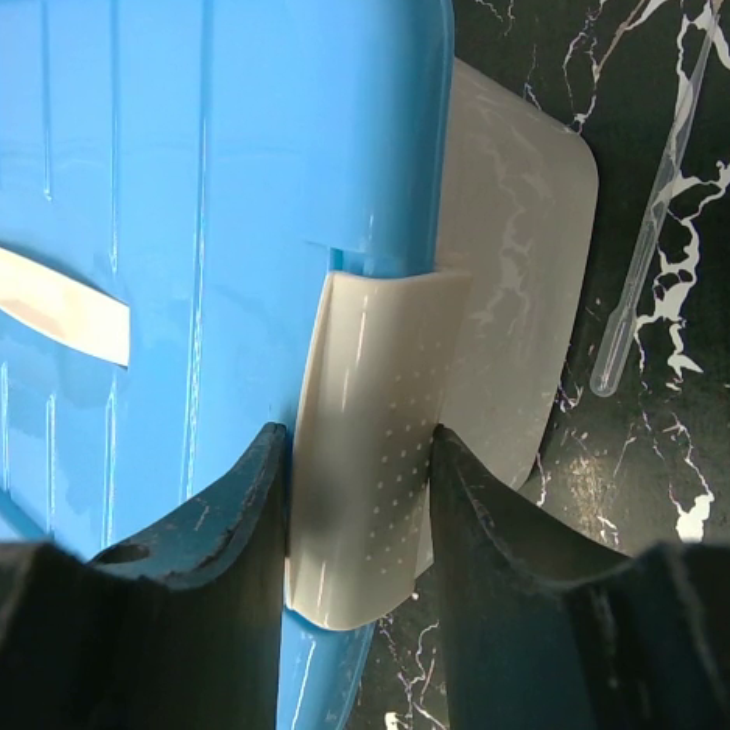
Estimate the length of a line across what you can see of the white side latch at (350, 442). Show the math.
Physical size: about 3.0 cm
Edge pixels: (296, 434), (428, 455)
Size in the image = sqrt((428 - 296)^2 + (455 - 434)^2) = 134 px
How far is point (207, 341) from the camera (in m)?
0.160
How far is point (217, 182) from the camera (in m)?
0.148
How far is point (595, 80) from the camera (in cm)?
26.0
